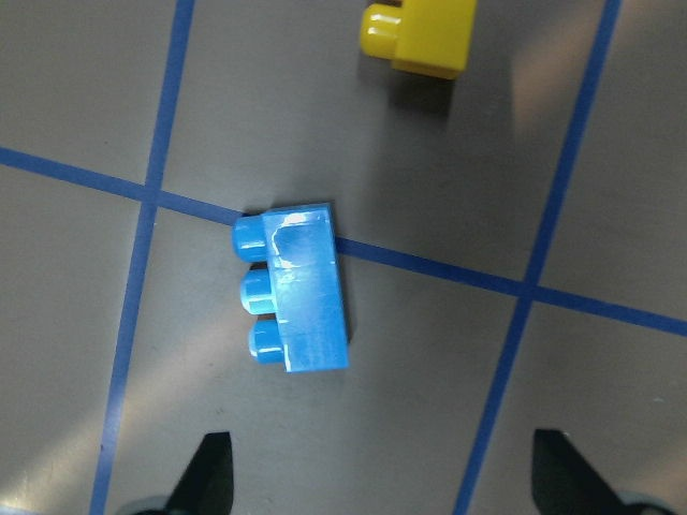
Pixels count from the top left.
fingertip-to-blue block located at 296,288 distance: 0.13 m
